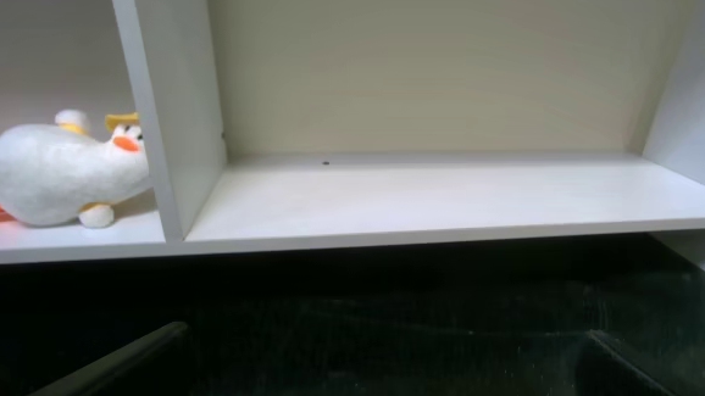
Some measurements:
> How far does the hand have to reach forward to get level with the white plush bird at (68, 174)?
0.184 metres.
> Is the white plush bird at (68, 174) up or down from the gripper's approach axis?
Down.
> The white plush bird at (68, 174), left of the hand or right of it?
Left.
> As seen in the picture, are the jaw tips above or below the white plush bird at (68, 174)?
Below.
